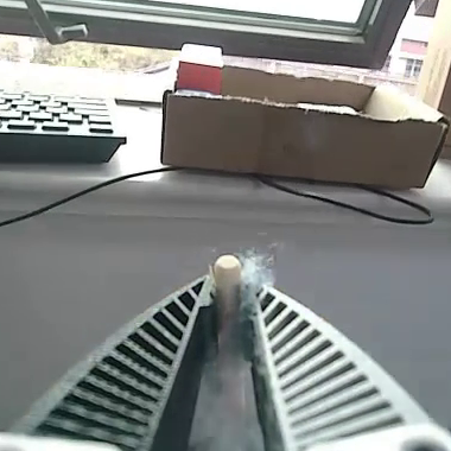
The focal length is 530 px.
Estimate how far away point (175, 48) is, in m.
0.747
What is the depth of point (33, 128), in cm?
33.1
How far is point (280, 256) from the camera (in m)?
0.415
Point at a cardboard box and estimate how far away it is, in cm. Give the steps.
Location: (274, 125)
Opposite edges: (164, 112), (443, 140)
Size in the image = sqrt((443 - 164)^2 + (140 - 112)^2) = 280 px
True size: about 18.5 cm
Distance from the camera = focal length * true size / size in the image = 530 * 18.5 / 280 = 35.0 cm
